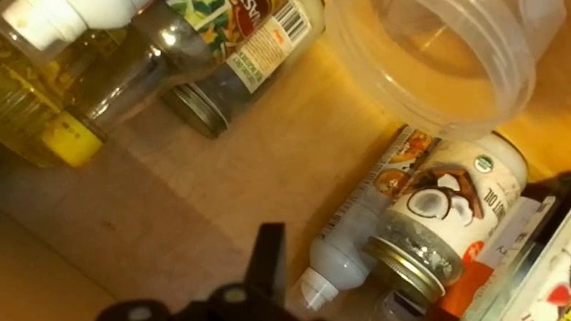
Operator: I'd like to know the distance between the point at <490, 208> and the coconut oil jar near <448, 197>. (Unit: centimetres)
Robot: About 3.3 centimetres.
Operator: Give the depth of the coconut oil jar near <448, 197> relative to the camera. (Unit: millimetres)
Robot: About 379 millimetres.
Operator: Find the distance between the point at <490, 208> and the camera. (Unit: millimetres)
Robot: About 381 millimetres.
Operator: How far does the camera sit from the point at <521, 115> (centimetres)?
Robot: About 35.9 centimetres.
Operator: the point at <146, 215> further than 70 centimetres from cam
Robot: Nope.
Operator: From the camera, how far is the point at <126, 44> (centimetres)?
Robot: About 32.6 centimetres.
